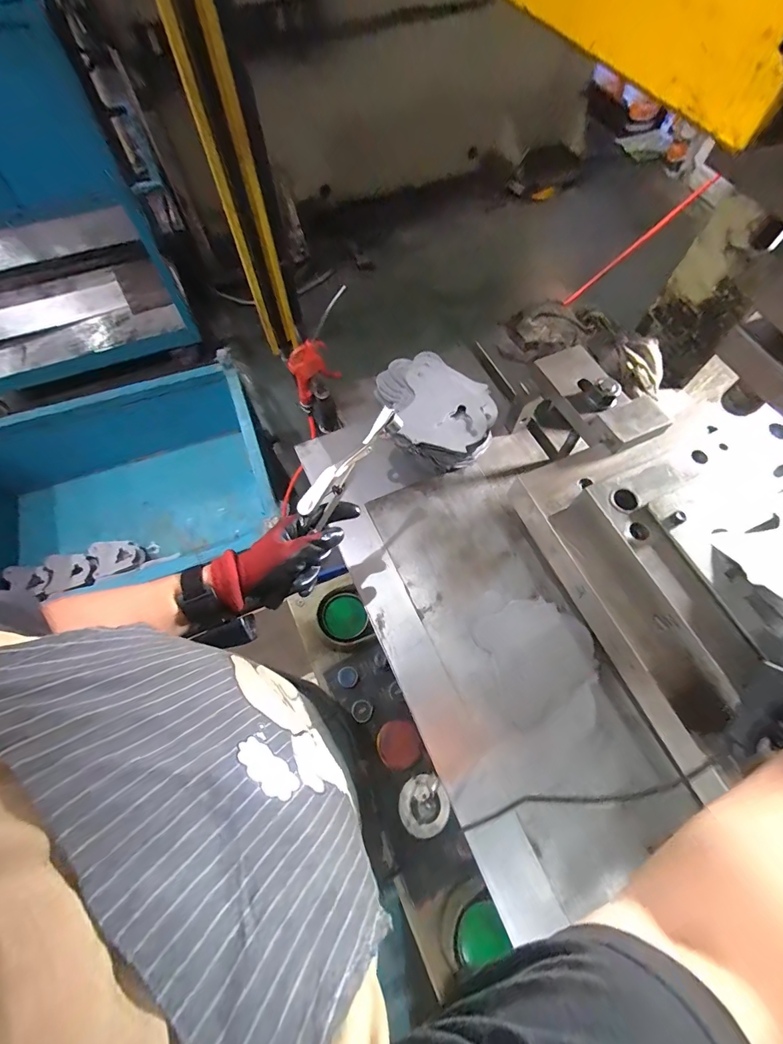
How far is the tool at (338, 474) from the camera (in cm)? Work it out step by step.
Edge pixels: (391, 408), (299, 532)
Physical span across the line of sight ≈ 17.6 cm
Apparent span = √((391 - 299)² + (532 - 408)²) = 154 px
Focal length ≈ 400 px
Depth = focal length · physical span / apparent span = 400 · 17.6 / 154 = 45.7 cm
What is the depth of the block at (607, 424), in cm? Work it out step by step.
Edge pixels: (536, 360), (648, 440)
Physical span across the line of sight ≈ 18.7 cm
Apparent span = √((648 - 536)² + (440 - 360)²) = 138 px
Depth = focal length · physical span / apparent span = 400 · 18.7 / 138 = 54.2 cm
